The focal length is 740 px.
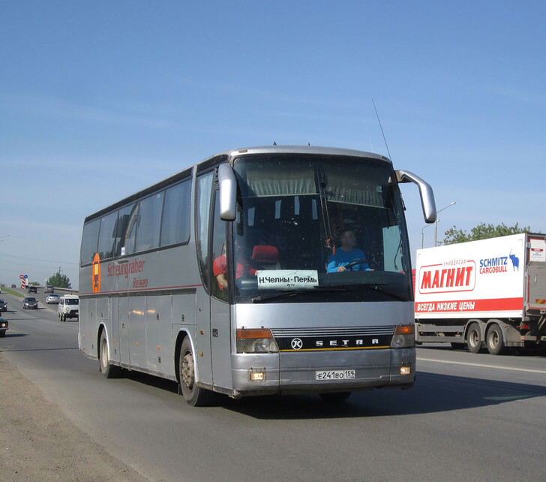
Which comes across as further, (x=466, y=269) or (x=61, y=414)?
(x=466, y=269)

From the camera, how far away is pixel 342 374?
28.8 ft

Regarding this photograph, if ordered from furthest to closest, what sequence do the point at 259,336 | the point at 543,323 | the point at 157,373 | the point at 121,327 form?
the point at 543,323 > the point at 121,327 > the point at 157,373 > the point at 259,336

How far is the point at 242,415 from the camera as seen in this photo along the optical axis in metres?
9.70

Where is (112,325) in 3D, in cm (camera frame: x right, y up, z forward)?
(-328, -172, 1512)

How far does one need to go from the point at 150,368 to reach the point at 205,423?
3589mm

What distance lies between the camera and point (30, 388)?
13.1m

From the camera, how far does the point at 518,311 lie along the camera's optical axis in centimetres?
2278

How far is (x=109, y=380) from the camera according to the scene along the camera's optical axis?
15234 millimetres

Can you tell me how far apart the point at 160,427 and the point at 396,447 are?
300cm

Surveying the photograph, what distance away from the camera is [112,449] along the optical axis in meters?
7.57

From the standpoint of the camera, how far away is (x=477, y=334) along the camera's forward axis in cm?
2511

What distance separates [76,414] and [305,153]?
4673 millimetres

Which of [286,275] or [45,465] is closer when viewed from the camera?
[45,465]

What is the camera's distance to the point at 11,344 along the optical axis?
29094mm

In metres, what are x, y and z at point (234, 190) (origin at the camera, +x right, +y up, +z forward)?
(-0.45, 0.59, 8.59)

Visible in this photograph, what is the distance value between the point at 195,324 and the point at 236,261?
70.9 inches

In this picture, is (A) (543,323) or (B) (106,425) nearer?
(B) (106,425)

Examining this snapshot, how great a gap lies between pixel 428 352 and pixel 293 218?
18.1 metres

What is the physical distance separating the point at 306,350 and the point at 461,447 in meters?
2.16

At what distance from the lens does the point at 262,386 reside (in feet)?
28.1

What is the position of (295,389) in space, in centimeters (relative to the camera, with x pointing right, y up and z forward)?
(26, -172, 862)

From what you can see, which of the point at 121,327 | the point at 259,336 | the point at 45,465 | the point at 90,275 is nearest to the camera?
the point at 45,465
